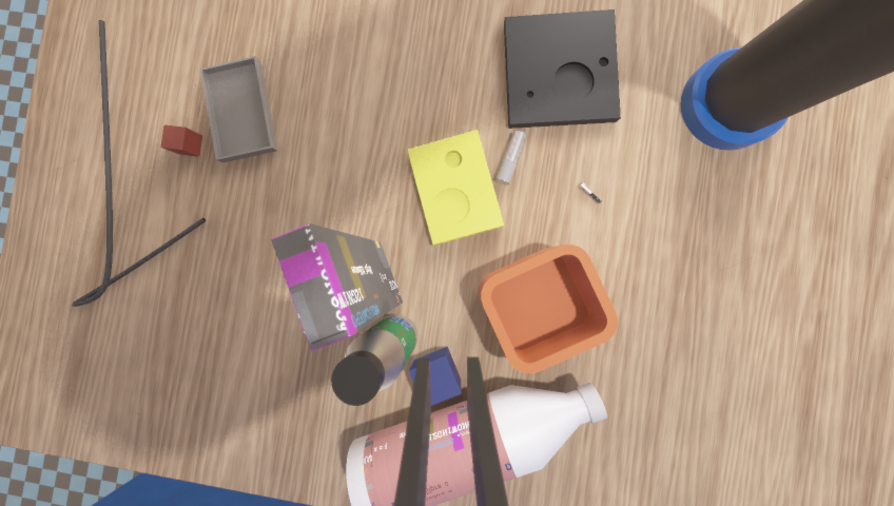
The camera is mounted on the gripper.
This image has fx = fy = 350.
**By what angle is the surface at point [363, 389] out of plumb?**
~90 degrees

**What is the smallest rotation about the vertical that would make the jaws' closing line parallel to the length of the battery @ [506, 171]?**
~68 degrees

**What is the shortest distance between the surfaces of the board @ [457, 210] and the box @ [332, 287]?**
~48 millimeters

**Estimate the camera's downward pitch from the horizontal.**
~87 degrees

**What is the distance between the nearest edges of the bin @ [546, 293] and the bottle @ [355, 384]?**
~68 millimeters

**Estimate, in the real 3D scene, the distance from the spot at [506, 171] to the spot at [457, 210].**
~59 millimeters

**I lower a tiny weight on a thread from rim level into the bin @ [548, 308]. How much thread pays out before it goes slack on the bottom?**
~45 millimeters

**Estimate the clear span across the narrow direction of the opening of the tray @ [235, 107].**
~54 millimeters

